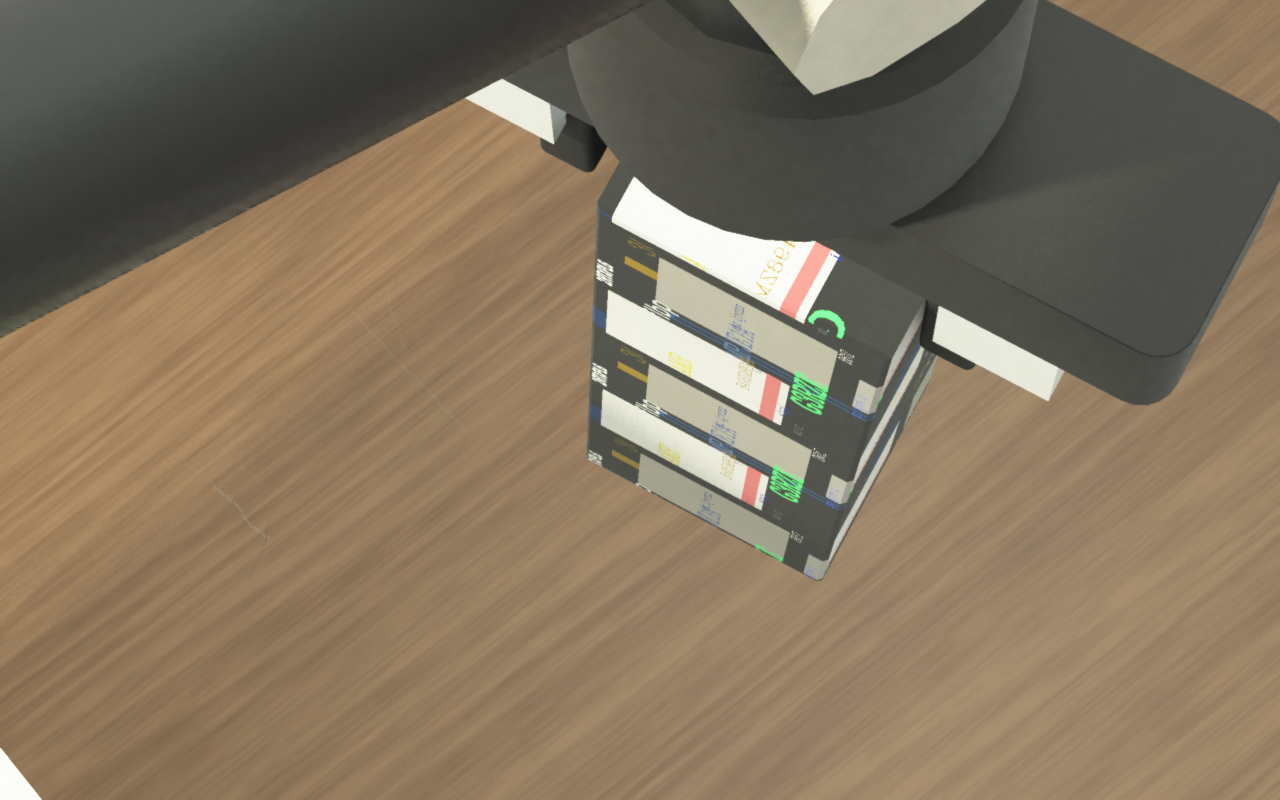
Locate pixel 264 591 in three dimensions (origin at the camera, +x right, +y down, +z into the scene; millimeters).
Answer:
(-142, 72, 2042)

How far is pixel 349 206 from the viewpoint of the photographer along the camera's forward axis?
207.9cm

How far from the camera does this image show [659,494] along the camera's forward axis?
94.1 cm

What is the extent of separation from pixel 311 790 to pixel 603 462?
3.602ft

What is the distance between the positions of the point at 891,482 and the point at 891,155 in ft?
4.603

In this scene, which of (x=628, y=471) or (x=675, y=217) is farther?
(x=628, y=471)

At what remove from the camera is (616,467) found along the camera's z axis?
938 mm

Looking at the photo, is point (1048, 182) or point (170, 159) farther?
point (1048, 182)

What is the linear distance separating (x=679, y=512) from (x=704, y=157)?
1396 millimetres

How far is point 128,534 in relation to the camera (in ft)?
6.718

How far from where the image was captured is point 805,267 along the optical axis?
755mm

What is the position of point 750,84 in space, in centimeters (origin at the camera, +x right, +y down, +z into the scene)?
(1.3, -3.7, 62.7)

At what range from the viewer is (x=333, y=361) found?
2.064 meters

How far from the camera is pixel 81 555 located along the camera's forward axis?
6.711 ft

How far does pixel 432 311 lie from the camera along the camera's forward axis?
81.46 inches

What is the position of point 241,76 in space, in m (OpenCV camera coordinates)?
(-0.036, -0.029, 0.484)

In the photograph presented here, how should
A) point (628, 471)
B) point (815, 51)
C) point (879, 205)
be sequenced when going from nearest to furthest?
point (815, 51) → point (879, 205) → point (628, 471)

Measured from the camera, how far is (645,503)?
205.0 cm

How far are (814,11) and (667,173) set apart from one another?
0.134m

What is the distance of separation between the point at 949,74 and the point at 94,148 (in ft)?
0.585

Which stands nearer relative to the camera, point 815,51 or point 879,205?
point 815,51

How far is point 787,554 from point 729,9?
0.326 metres

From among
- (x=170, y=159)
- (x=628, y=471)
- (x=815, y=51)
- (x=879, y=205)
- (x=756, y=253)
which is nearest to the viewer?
(x=170, y=159)
